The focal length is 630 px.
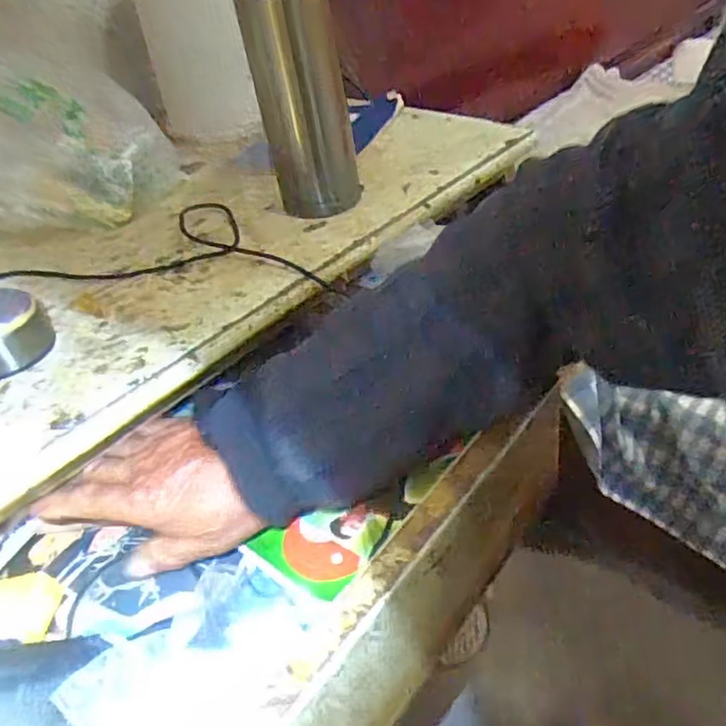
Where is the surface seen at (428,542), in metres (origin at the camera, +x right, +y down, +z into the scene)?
(0.037, 0.099, 0.348)

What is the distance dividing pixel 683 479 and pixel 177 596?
2.241ft

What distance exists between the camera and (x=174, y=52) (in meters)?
0.88

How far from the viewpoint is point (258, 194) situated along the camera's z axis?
0.64 meters

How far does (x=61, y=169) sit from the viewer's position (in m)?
0.58

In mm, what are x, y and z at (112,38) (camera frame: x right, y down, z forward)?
(-320, -417, 850)

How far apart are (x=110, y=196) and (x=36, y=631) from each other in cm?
37.3

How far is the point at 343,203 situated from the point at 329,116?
0.275 feet

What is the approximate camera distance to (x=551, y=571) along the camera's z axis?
3.469 ft

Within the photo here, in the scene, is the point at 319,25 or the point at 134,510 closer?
the point at 134,510

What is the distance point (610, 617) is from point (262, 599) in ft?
2.66

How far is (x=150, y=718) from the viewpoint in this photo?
35.2 cm

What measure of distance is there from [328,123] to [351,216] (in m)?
0.10

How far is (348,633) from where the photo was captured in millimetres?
313

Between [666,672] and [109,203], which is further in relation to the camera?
[666,672]

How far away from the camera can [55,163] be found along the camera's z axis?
581 mm

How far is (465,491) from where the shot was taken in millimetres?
370

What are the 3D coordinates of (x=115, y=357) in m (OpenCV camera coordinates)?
(-0.168, -0.004, 0.447)

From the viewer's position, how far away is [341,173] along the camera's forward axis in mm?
598

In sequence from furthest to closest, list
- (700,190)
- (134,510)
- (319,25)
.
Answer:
(319,25) > (134,510) > (700,190)

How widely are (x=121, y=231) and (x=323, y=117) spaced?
0.697ft

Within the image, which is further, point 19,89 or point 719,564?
point 719,564

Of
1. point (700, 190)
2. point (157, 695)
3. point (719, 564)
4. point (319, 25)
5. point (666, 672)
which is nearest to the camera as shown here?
point (700, 190)
